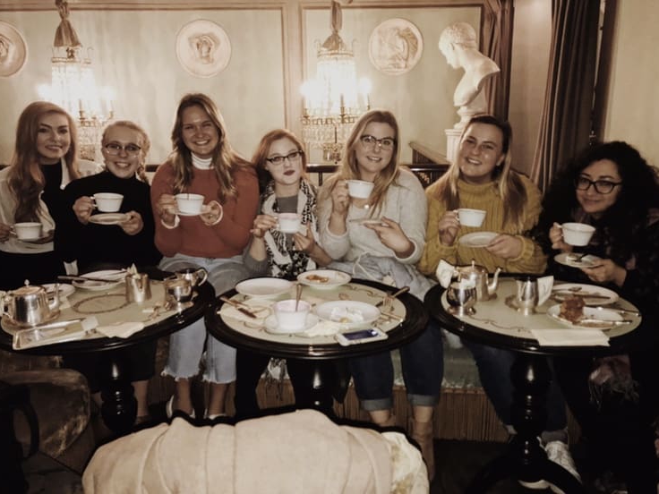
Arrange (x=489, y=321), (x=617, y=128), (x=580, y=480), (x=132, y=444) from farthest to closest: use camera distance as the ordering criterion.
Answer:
(x=617, y=128)
(x=580, y=480)
(x=489, y=321)
(x=132, y=444)

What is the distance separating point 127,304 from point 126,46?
5.87m

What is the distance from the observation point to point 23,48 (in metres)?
6.63

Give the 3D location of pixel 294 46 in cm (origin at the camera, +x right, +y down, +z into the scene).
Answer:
(-46, -259, 661)

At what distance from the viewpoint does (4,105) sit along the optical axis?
22.1ft

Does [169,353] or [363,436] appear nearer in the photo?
[363,436]

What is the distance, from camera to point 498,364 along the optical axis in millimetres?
2077

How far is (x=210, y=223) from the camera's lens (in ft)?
8.48

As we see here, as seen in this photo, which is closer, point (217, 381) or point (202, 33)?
point (217, 381)

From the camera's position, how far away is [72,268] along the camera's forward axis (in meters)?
2.94

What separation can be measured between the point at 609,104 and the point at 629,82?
15cm

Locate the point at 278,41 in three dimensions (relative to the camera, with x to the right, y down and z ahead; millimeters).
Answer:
(-667, -2662, 6642)

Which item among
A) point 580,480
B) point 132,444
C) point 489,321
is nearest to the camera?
point 132,444

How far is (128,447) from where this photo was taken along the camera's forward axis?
721 mm

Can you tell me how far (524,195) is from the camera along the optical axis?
8.34ft

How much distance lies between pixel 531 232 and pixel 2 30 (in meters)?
7.10

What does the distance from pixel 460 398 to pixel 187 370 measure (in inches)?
49.1

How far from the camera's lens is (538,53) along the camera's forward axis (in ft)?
15.0

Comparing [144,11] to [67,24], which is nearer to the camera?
[67,24]

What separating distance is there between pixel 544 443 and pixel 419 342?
2.09 feet

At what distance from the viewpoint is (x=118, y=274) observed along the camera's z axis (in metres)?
2.14

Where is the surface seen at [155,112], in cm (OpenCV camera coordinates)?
(-233, -180, 685)

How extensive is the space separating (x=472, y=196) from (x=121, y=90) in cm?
575
